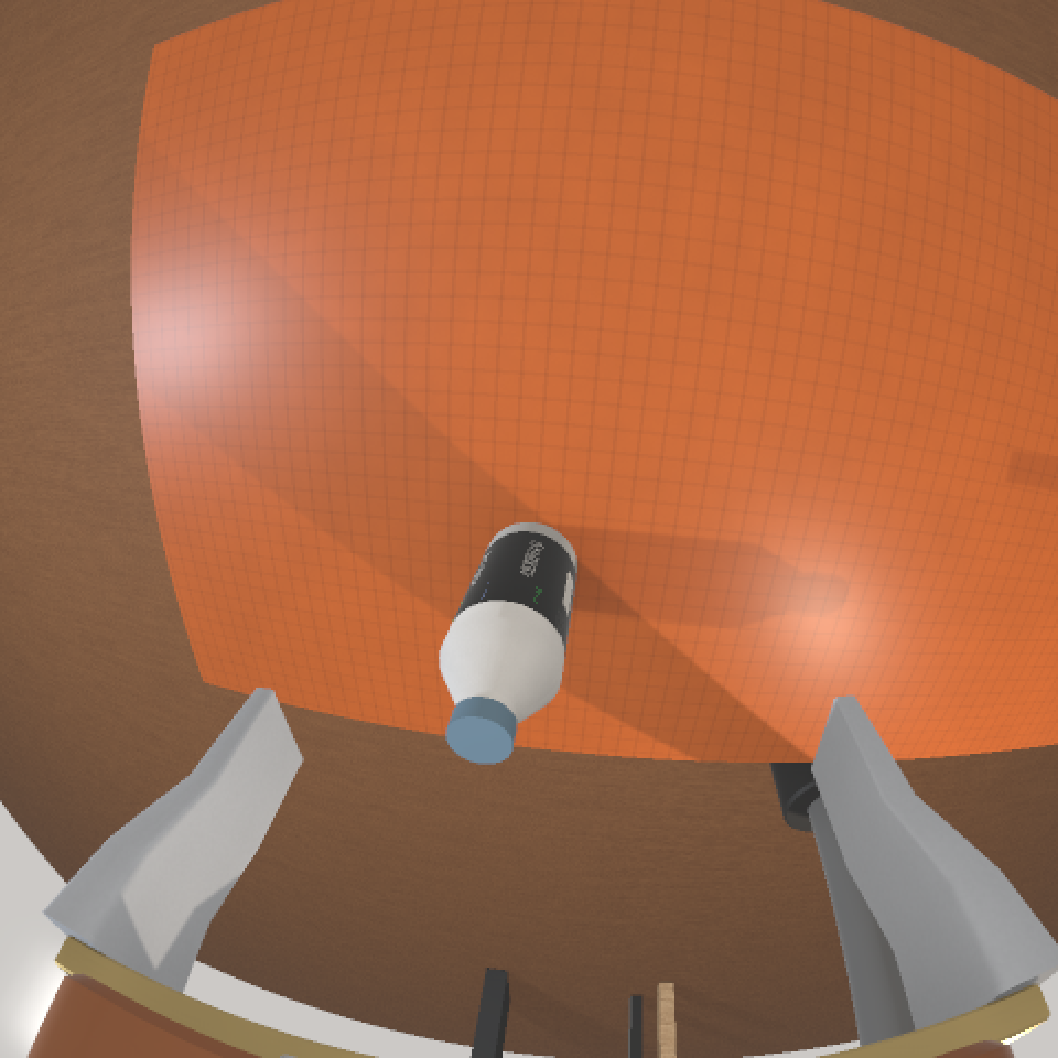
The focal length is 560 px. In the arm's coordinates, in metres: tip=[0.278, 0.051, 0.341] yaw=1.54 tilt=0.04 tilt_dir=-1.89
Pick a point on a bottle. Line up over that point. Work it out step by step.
Bottle: pixel (508, 640)
Going straight down, the gripper lands at: (597, 420)
Error right in the picture ~ -0.037 m
Error up in the picture ~ -0.074 m
Picture right, in the arm's axes = (cos(yaw), sin(yaw)) = (cos(1.54), sin(1.54)) = (0.031, 1.000)
Picture up, in the arm's axes = (-sin(yaw), cos(yaw)) = (-1.000, 0.031)
Move = error right * picture right + error up * picture up = -0.037 * (0.031, 1.000) + (-0.074) * (-1.000, 0.031) = (0.073, -0.039) m
New position = tip + move = (0.278, 0.051) + (0.073, -0.039) = (0.351, 0.012) m
Distance to move = sqrt(0.073**2 + (-0.039)**2) = 0.083 m
Already lined up (within 0.02 m)? 0.083 >= 0.02, so no
